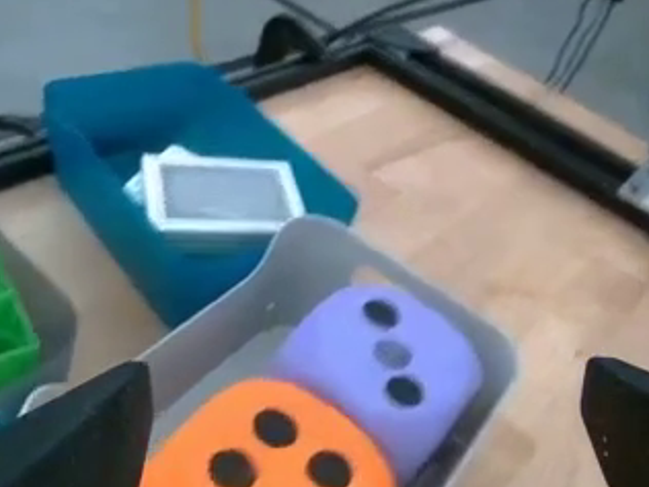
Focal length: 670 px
depth of the spot at (401, 130)
No need to be exact. Answer: ~0.62m.
Estimate the distance that separates the spot at (401, 130) and the spot at (615, 329). No need to be exact. Answer: ~0.25m.
distance from camera to the spot at (85, 352)? No need to be exact. Answer: ~0.35m.
Depth difference? the spot at (58, 298) vs. the spot at (627, 453). No need to be exact. Answer: ~0.18m.
